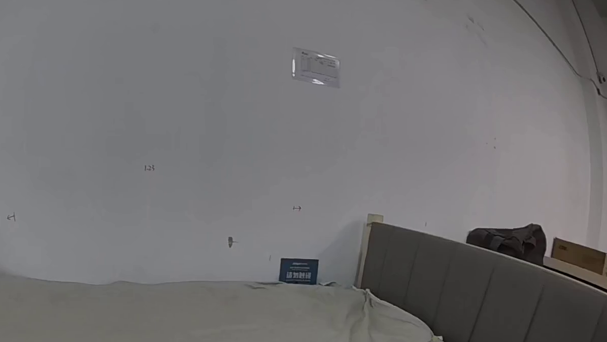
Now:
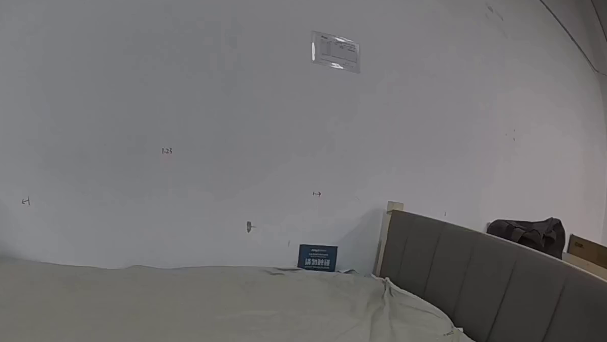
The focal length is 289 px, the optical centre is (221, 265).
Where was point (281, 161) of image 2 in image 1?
[262, 176]
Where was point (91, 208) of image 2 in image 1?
[76, 223]
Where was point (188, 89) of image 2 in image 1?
[170, 106]
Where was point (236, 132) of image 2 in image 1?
[218, 148]
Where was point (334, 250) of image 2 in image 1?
[315, 263]
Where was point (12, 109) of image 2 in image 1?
out of view
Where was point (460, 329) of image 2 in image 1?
[440, 337]
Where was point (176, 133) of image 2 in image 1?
[159, 150]
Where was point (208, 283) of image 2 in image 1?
[190, 298]
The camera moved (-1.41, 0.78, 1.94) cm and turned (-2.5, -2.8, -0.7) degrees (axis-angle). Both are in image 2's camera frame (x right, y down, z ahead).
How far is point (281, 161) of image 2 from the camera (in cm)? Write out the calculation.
In image 1: (262, 176)
Lens distortion: too large to triangulate
Depth by eye ≈ 108.6 cm
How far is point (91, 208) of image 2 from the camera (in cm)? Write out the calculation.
In image 1: (76, 223)
Lens distortion: too large to triangulate
Depth by eye ≈ 110.4 cm
